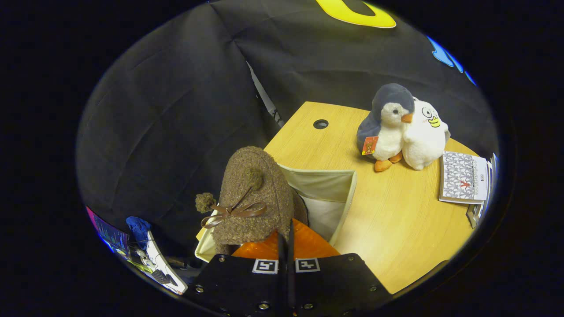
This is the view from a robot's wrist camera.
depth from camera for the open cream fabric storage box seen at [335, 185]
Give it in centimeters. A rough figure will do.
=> 23cm.
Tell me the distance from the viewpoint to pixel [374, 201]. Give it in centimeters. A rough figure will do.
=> 29cm.
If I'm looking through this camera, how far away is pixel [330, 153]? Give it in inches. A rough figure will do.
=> 16in.
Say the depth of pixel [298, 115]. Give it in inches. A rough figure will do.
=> 23in.
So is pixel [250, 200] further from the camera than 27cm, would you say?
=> No.
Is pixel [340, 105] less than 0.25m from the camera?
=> No.
